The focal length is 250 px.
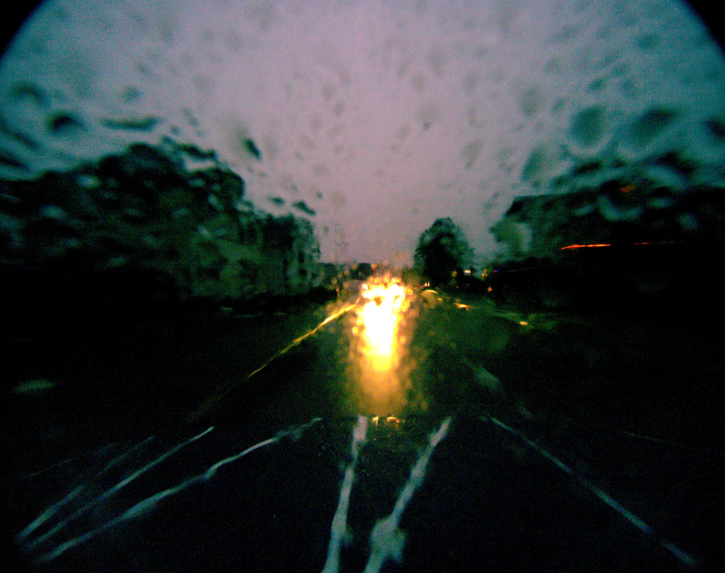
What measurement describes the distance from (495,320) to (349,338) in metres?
8.54

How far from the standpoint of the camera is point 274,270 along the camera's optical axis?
27708 millimetres

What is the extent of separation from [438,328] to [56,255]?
61.3 feet

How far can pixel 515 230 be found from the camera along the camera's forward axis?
100 ft

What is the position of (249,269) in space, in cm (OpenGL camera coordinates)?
(-854, 146, -1907)

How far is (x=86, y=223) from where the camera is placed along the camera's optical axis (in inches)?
500

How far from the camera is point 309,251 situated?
111ft

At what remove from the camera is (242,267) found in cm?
1756

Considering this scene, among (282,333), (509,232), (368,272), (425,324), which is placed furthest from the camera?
(368,272)

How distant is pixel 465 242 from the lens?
2243 inches

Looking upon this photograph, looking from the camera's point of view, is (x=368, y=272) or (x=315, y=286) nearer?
(x=315, y=286)

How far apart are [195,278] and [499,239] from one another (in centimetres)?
3390

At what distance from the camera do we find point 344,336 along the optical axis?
8893 mm

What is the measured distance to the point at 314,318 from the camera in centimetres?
1311

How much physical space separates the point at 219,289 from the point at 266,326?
7113mm

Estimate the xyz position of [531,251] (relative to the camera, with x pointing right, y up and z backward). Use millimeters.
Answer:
(17706, 3960, -26838)

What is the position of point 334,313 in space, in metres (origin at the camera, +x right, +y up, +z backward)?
(-1.84, -1.47, -15.72)

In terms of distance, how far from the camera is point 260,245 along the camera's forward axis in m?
20.1

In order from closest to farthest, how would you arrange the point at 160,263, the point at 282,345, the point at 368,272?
the point at 282,345
the point at 160,263
the point at 368,272

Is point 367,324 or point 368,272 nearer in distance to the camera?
point 367,324

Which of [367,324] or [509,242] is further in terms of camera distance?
[509,242]

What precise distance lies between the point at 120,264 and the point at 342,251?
59.1ft

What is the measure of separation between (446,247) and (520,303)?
37.5 meters
